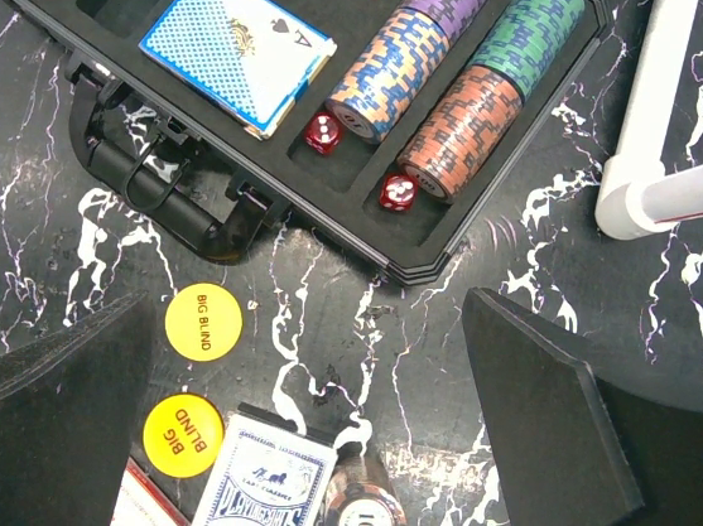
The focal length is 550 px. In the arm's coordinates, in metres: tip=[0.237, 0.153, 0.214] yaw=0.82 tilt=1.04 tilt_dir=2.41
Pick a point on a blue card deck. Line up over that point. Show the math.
Blue card deck: pixel (244, 52)
Going straight down, the gripper lands at: (320, 312)
Offset right in the image ≈ -0.040 m
Offset up in the image ≈ 0.142 m
Image right, in the arm's axes = (cos(yaw), sin(yaw)) = (cos(0.82), sin(0.82)) = (0.682, 0.731)
Image up, in the arm's axes = (-sin(yaw), cos(yaw)) = (-0.731, 0.682)
Move = offset right × image right + offset up × image up = -0.040 × (0.682, 0.731) + 0.142 × (-0.731, 0.682) = (-0.131, 0.068) m
Goal = tip + move = (0.237, 0.153) + (-0.131, 0.068) = (0.106, 0.221) m
Length of the move = √((-0.131)² + 0.068²) = 0.148 m
Lined up before moving (within 0.02 m)? 0.148 ≥ 0.02, so no
